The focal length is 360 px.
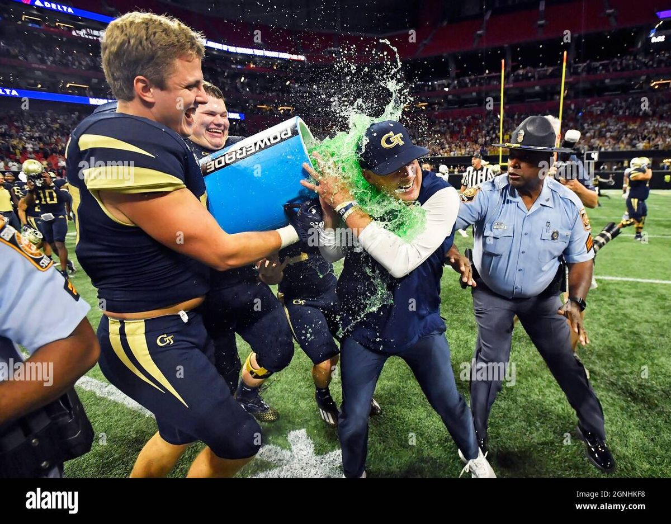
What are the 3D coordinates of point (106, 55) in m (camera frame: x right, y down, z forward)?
(-0.87, -0.78, 1.38)

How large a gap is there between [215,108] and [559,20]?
35.2 m

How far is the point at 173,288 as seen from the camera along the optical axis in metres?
1.52

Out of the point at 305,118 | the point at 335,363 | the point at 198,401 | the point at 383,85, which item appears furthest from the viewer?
the point at 383,85

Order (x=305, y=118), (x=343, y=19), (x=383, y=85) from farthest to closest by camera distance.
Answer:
(x=343, y=19), (x=383, y=85), (x=305, y=118)

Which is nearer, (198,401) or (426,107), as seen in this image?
(198,401)

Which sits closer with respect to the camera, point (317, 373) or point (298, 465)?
point (298, 465)

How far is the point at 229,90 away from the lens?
2323cm

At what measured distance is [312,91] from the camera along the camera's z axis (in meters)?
11.6

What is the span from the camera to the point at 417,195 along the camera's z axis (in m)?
1.77

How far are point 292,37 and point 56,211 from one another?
1292 centimetres

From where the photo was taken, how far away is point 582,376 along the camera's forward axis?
7.54 ft

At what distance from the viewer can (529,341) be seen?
12.7 feet

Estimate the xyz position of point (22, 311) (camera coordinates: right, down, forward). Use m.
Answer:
(-0.89, 0.14, 1.03)

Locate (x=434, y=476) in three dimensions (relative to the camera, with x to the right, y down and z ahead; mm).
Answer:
(610, 1319, 2230)

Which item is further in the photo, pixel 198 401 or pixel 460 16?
pixel 460 16

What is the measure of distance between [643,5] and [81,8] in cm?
3592

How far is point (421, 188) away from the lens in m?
1.79

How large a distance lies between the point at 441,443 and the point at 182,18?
22.0 metres

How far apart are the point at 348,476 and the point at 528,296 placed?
5.05ft

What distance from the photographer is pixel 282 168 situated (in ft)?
4.82

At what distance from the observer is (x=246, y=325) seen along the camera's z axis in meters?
2.34

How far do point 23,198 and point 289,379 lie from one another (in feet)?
21.8
